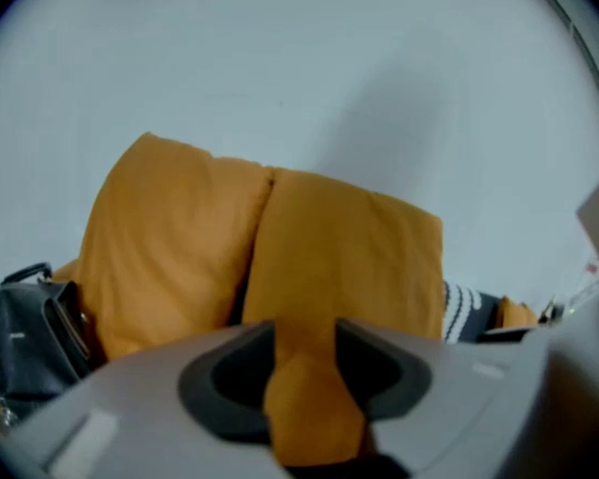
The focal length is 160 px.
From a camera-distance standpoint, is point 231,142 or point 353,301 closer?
point 353,301

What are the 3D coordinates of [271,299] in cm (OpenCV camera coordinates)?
(-3.5, 7.5, 19.8)

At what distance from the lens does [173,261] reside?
0.207m

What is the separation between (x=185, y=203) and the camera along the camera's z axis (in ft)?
0.758

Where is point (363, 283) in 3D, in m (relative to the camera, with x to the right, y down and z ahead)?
(0.088, 0.061, 0.214)

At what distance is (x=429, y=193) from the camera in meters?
0.317

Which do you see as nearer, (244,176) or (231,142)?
(244,176)

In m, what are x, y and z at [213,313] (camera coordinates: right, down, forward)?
(-0.129, 0.111, 0.220)

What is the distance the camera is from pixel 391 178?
12.48 inches

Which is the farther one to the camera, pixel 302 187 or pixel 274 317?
pixel 302 187

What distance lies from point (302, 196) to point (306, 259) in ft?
0.338

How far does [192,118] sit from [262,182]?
25.1 centimetres

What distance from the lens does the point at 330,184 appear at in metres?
0.274

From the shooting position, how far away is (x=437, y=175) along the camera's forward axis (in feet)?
0.989

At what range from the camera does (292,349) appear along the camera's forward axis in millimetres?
177

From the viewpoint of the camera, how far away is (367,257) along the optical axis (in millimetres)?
230

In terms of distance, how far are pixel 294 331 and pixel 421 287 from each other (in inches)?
8.42

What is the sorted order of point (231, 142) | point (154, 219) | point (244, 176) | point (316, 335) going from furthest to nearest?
1. point (231, 142)
2. point (244, 176)
3. point (154, 219)
4. point (316, 335)

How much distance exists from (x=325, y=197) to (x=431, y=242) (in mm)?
214

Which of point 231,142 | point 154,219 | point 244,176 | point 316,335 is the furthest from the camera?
point 231,142

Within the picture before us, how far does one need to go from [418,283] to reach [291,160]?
12.99 inches

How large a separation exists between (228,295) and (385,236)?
264mm

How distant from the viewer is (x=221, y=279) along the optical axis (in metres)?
0.232
